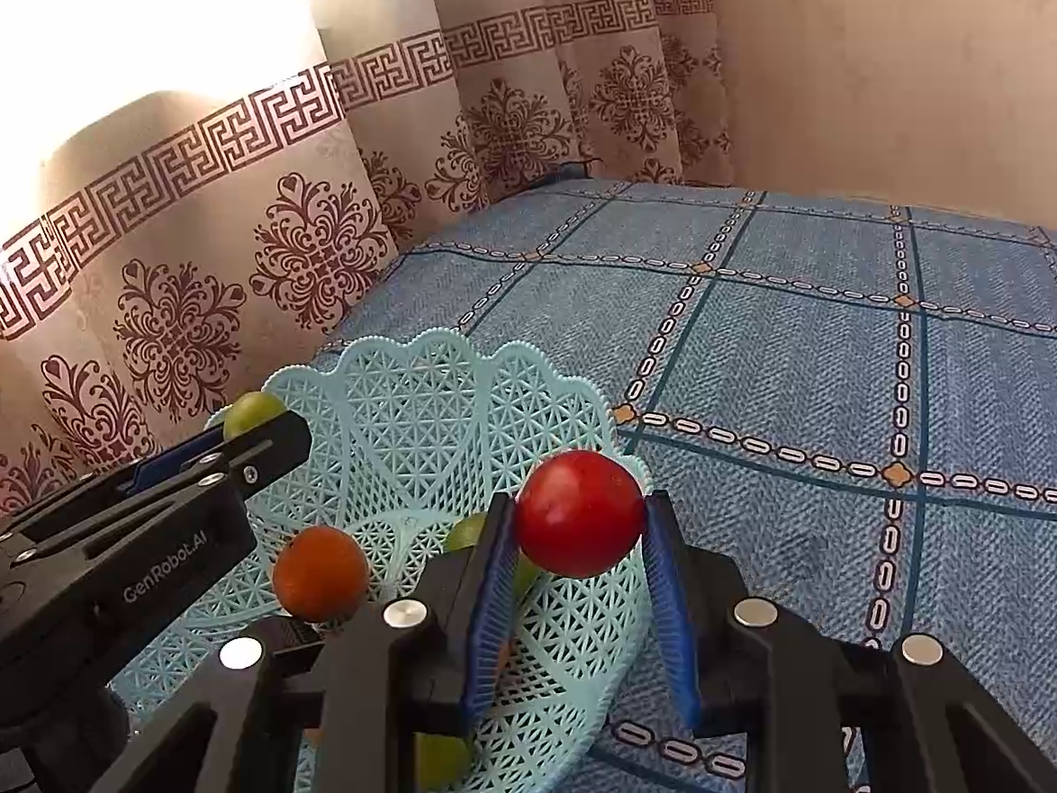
Q: Let's figure out how wide the small red tomato at 577,510 is. Tell me briefly.
A: roughly 2.6 centimetres
Q: Which one is farther, camera-wise: the orange fruit at 322,575 or the small red tomato at 577,510? Tell me briefly.
A: The farther one is the orange fruit.
